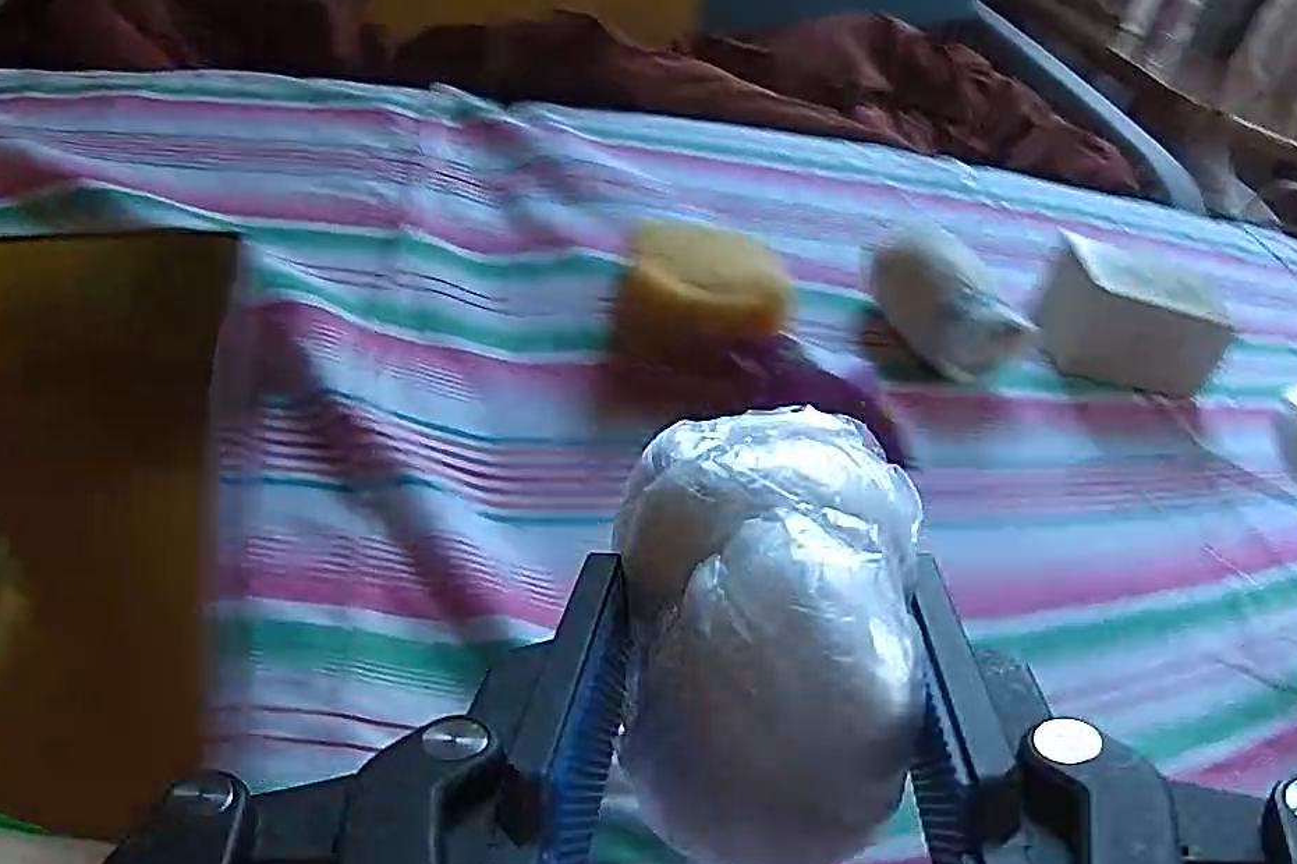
Input: If you cut the picture in two and binned the half with the box @ (1127, 322), which half, left or right, did you bin?
Output: right
Input: If this photo were rotated 180 degrees, would the box @ (1127, 322) end up left of centre?
Output: yes
